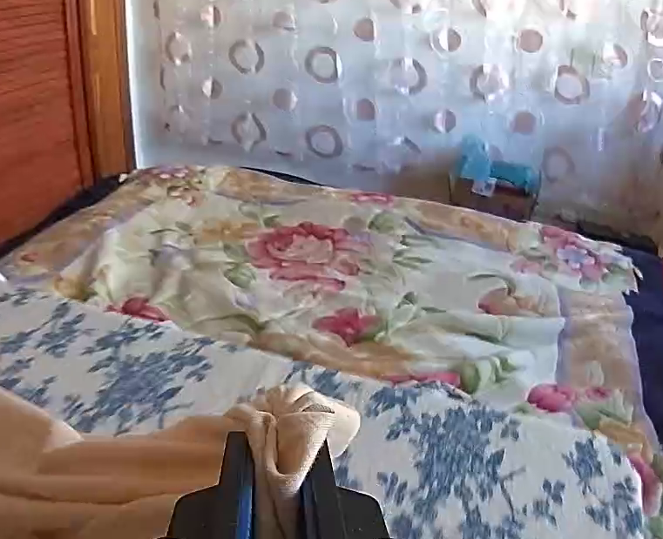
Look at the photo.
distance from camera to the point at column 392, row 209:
1.4 m
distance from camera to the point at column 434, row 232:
1.3 m
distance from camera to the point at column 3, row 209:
1.1 m
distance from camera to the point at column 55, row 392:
0.4 m
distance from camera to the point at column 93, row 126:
1.3 m
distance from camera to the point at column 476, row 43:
1.8 m
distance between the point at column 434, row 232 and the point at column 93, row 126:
0.9 m
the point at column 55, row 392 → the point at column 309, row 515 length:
0.4 m
